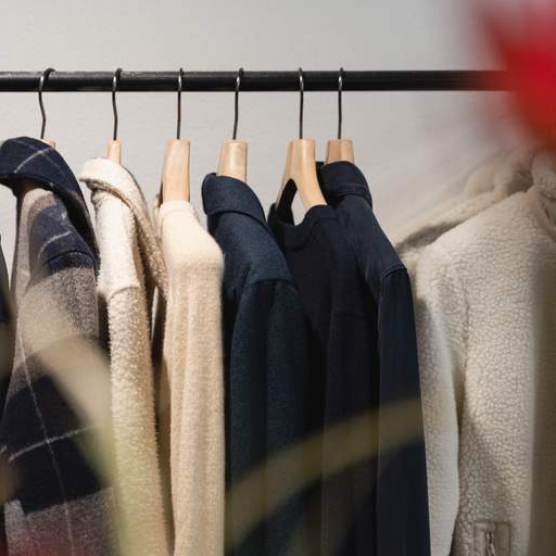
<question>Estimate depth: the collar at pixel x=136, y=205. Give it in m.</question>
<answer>1.47 meters</answer>
